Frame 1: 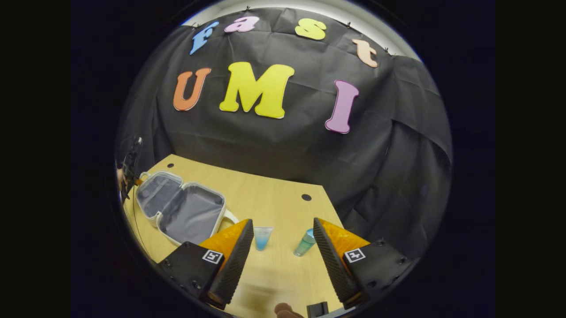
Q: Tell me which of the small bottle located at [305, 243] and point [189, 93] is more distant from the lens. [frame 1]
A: point [189, 93]
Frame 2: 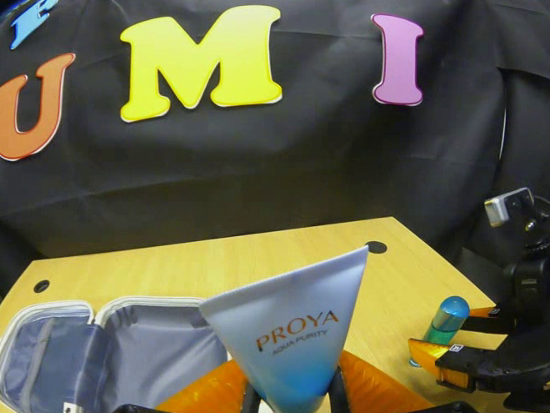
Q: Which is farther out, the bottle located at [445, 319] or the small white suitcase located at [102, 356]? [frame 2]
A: small white suitcase
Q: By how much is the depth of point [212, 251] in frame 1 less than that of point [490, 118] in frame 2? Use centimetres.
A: 53.4
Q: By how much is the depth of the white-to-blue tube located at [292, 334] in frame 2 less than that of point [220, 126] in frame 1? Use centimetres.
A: 62.9
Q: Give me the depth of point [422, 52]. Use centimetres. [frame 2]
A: 51.4
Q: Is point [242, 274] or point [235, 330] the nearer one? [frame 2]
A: point [235, 330]
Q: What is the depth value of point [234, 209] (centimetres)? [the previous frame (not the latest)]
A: 53.9
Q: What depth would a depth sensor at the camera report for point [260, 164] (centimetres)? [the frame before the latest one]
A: 81.9
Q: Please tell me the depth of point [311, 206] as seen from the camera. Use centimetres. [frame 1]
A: 68.4
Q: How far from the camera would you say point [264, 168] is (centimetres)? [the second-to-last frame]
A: 83.1
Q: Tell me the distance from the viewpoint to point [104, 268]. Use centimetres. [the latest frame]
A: 52.3
